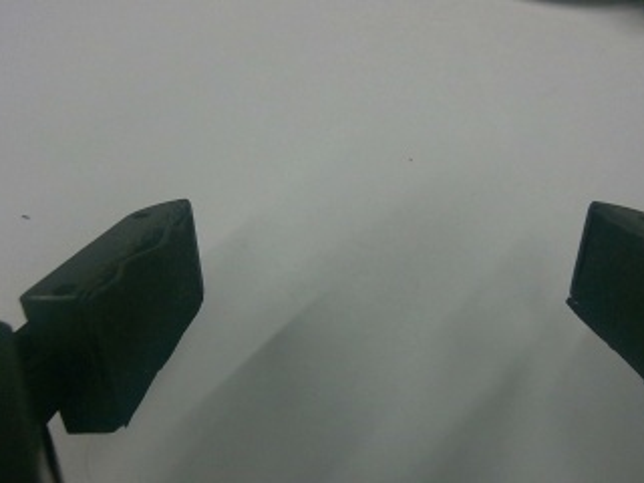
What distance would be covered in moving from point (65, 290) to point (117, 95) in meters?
0.136

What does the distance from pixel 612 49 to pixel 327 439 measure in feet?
0.599

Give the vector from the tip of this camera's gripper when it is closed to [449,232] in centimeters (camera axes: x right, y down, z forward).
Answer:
(2.5, 0.2, 2.3)

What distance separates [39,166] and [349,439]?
14.0 centimetres

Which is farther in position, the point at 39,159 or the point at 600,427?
the point at 39,159

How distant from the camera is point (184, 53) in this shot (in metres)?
0.188

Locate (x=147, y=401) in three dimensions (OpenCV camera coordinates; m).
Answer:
(-0.043, 0.040, 0.113)

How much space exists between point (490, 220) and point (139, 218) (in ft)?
0.317

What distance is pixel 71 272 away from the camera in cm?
7.0

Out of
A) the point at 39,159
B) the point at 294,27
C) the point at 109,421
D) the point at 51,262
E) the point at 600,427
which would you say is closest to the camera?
the point at 109,421

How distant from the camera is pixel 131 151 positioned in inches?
6.31

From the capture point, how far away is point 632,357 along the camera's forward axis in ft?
0.239

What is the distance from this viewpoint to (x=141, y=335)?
2.99 inches

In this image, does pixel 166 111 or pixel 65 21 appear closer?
pixel 166 111

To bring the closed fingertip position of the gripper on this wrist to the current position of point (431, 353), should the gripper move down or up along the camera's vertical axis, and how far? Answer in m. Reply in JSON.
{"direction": "down", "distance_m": 0.034}

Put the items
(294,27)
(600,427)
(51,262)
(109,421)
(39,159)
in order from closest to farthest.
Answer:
(109,421) → (600,427) → (51,262) → (39,159) → (294,27)

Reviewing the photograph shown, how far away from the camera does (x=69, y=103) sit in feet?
0.582

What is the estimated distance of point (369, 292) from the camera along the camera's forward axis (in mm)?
122

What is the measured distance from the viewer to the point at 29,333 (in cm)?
6.5

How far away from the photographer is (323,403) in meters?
0.108

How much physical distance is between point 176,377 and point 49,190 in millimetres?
84

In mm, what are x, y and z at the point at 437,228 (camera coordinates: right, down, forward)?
(35, -4, 131)

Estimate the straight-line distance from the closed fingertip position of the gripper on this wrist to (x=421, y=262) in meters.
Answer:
0.026

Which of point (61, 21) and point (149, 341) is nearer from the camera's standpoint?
point (149, 341)

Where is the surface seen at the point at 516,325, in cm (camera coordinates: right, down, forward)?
(5.2, 2.2, 11.3)

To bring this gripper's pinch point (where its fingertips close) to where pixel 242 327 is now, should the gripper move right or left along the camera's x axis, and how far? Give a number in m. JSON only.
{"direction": "left", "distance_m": 0.036}

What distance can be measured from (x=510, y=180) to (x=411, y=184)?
3.2 centimetres
